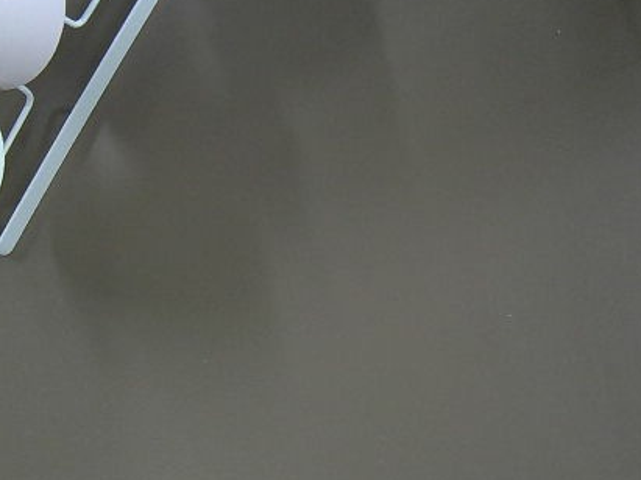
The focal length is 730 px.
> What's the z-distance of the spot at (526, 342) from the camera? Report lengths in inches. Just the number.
13.5
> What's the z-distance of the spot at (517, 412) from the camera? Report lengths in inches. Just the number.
13.3
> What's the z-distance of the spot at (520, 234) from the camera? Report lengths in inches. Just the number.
13.8
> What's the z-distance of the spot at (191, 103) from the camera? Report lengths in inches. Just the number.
15.2
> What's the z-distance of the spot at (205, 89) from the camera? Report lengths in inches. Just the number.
15.2
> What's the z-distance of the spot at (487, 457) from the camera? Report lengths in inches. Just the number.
13.3
